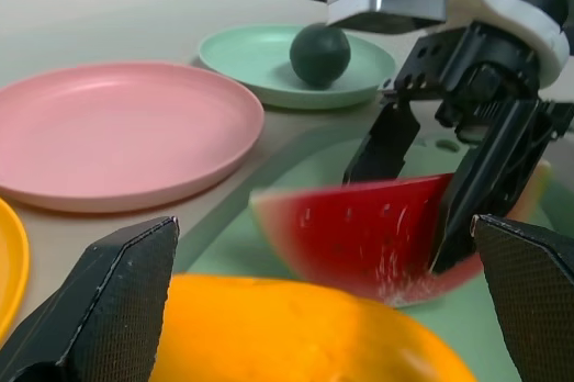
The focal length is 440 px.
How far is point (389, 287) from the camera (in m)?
0.183
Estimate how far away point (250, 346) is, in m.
0.115
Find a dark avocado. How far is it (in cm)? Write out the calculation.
Pixel: (321, 51)
Edges: (299, 32), (340, 74)
Apparent size = sqrt((340 - 299)**2 + (74 - 32)**2) = 59 px
Physical size ~ 5.3 cm
Depth = focal length * physical size / apparent size = 440 * 5.3 / 59 = 39.5 cm
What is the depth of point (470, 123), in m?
0.197
